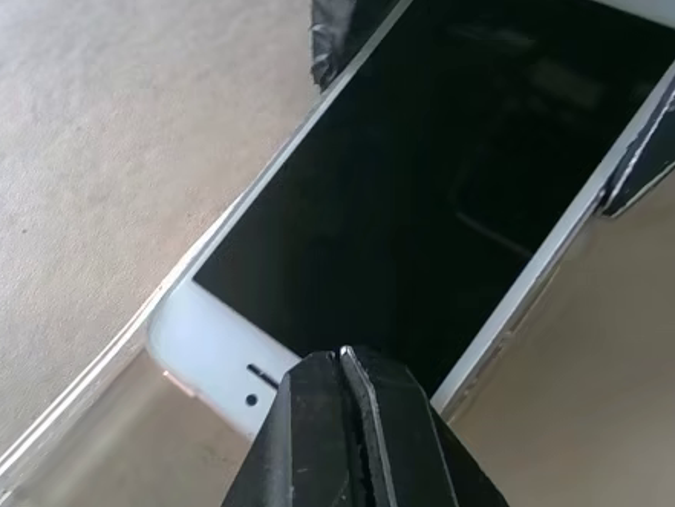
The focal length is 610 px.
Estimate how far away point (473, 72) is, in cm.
11.4
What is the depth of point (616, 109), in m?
0.104
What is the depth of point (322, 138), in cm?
11.9
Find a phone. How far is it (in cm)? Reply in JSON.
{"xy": [397, 233], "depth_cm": 11.0}
